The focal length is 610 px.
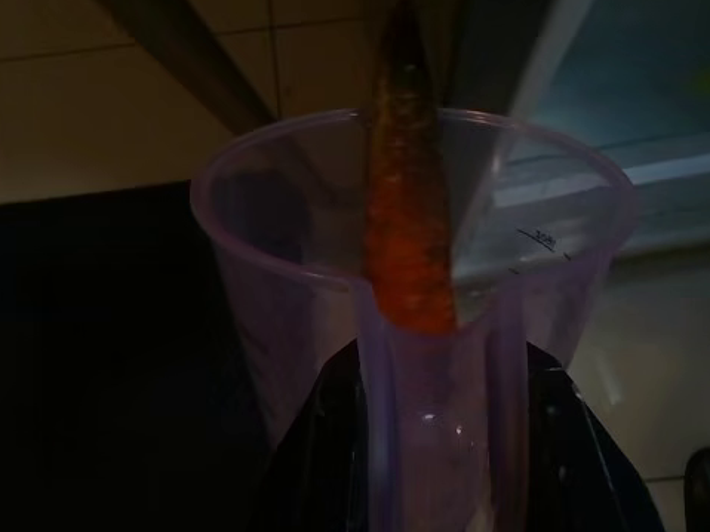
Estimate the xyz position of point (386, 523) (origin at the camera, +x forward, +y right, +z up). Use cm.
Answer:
(7.8, 0.4, -3.4)

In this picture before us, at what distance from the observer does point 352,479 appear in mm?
72

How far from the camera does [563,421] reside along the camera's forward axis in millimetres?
76

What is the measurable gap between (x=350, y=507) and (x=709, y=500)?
62.5cm

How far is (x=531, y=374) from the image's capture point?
8.4 cm

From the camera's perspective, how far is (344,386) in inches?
3.37

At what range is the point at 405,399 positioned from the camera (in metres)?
0.088

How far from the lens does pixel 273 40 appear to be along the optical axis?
624 mm

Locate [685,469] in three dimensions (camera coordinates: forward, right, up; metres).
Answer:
(0.571, 0.334, -0.205)

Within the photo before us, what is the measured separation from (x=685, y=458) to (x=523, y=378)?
1.990 feet

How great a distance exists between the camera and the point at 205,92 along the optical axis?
35.9cm

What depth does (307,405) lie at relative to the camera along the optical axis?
8.5 centimetres

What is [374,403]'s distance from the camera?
0.084 m

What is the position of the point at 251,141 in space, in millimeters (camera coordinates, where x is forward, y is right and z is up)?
(150, -25, 30)
